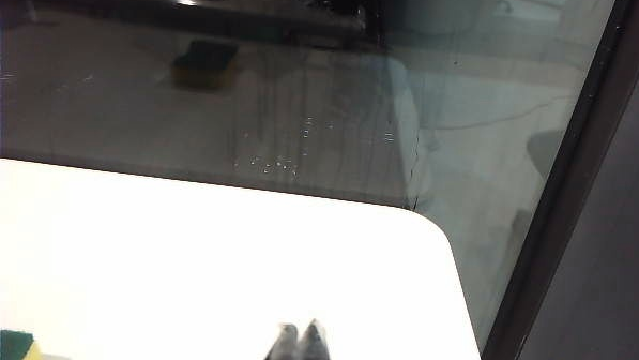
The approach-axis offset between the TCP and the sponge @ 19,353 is 103 mm.
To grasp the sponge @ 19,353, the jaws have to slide left.
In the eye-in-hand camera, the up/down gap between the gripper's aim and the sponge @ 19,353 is 165 mm down.
